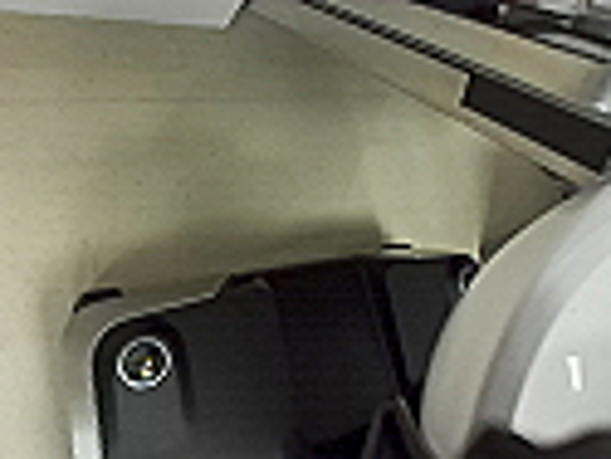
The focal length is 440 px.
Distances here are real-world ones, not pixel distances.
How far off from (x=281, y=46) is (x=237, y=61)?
0.386ft

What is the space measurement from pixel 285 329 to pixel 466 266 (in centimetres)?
35.2

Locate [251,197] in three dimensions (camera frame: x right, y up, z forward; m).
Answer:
(-0.107, 0.065, 0.915)

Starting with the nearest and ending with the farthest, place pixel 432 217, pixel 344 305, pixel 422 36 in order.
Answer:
pixel 422 36 < pixel 344 305 < pixel 432 217

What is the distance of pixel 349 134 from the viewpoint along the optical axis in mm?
1051

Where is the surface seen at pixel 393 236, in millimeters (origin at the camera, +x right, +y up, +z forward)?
(216, -18, 1069)

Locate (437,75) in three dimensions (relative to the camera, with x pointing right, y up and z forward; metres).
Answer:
(0.126, 0.147, 0.414)

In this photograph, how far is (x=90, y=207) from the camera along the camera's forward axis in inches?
31.12

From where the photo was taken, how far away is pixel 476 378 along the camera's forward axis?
25.7cm

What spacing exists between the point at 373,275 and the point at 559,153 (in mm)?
426

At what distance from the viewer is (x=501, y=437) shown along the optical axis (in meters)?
0.161

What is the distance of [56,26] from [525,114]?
31.45 inches

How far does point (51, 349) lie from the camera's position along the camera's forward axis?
0.736 metres

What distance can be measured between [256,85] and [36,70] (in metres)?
0.386

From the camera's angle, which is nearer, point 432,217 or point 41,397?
point 41,397

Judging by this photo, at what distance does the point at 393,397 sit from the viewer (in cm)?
67.1

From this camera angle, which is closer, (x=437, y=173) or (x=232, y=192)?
(x=232, y=192)

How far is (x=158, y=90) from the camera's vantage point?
86.4cm

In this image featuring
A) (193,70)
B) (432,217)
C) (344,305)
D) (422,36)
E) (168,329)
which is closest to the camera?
(422,36)

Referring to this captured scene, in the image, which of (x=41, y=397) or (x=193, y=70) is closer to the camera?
(x=41, y=397)

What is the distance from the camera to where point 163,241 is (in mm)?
830

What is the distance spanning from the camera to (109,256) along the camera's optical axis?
2.591 ft

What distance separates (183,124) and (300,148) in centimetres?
24.9
